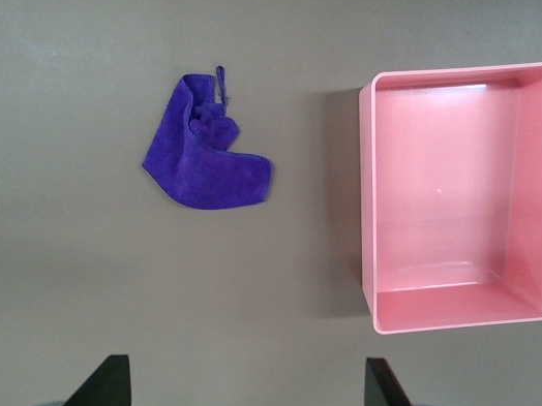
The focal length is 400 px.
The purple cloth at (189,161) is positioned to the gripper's left.
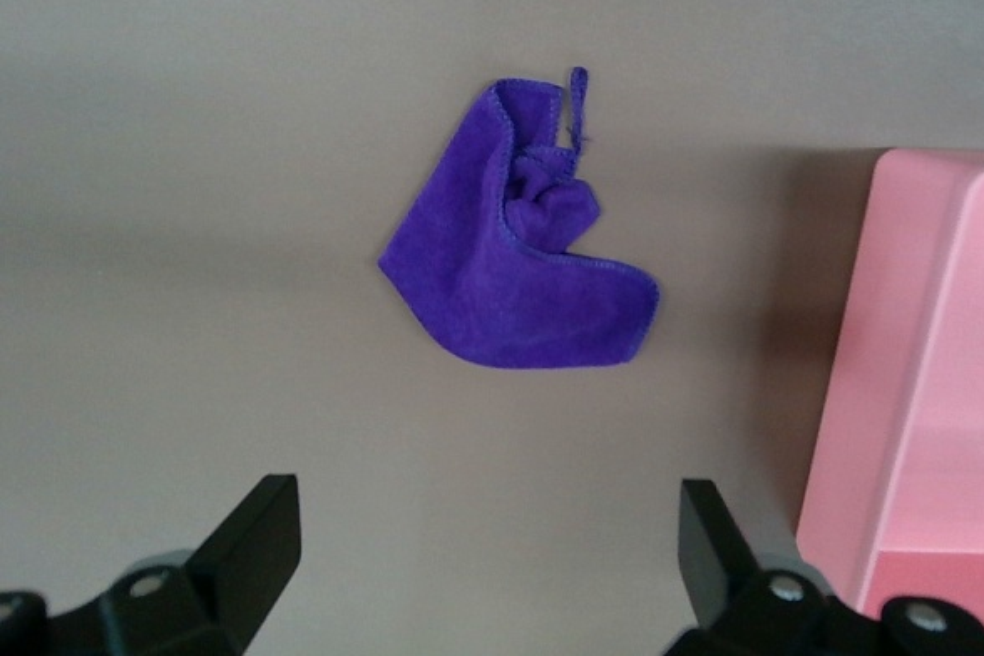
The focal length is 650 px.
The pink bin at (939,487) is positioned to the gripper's right.
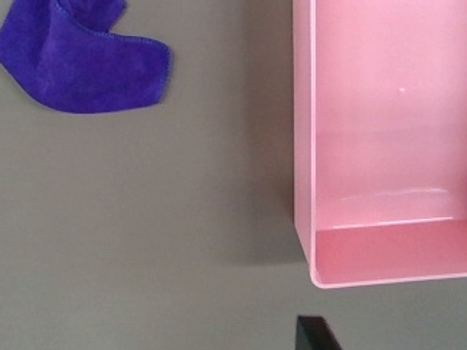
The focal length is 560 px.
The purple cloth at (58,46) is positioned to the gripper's left.
